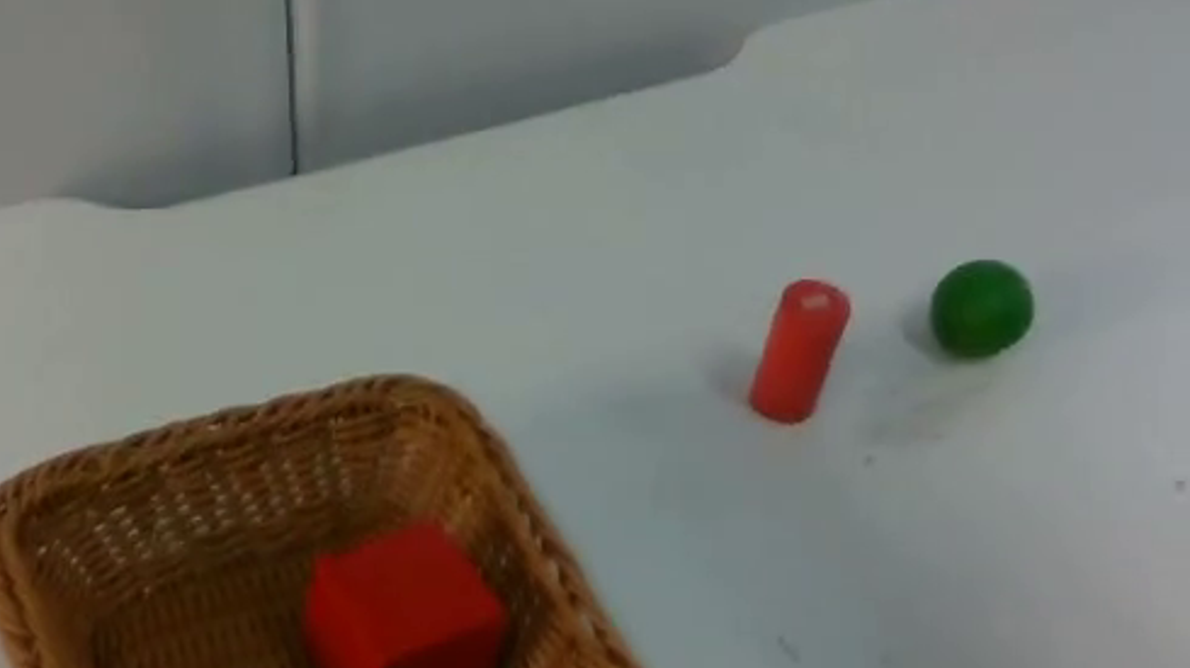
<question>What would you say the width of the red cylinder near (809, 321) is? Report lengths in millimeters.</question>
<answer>27 mm</answer>
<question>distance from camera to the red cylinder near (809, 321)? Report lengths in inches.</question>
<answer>24.1 in</answer>
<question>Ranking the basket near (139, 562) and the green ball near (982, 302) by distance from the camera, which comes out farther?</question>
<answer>The green ball</answer>
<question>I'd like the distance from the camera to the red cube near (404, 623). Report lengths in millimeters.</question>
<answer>487 mm</answer>
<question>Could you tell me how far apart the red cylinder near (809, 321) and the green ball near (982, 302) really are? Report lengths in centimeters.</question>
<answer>10.2 cm</answer>
